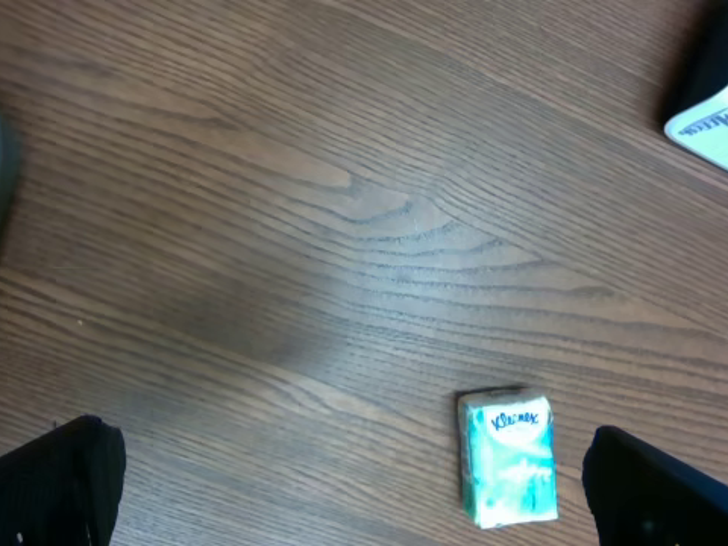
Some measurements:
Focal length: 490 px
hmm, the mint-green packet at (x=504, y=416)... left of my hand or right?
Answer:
right
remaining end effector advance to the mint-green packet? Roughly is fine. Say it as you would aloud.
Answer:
six inches
